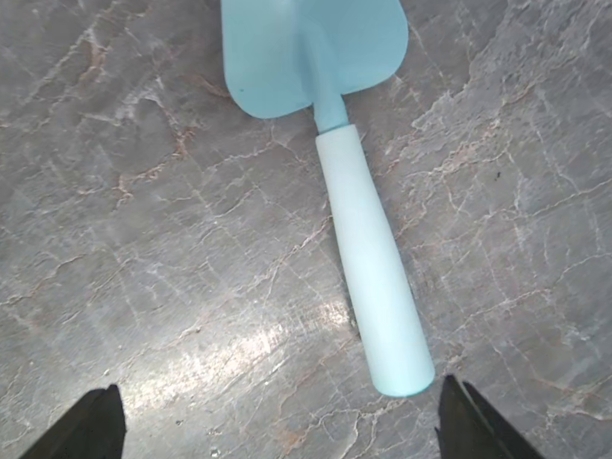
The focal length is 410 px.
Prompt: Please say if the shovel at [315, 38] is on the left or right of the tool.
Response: right

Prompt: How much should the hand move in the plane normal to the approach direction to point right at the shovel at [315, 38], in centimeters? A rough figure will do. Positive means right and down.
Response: [2, -7]

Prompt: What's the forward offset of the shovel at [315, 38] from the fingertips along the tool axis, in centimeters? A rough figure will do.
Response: 10

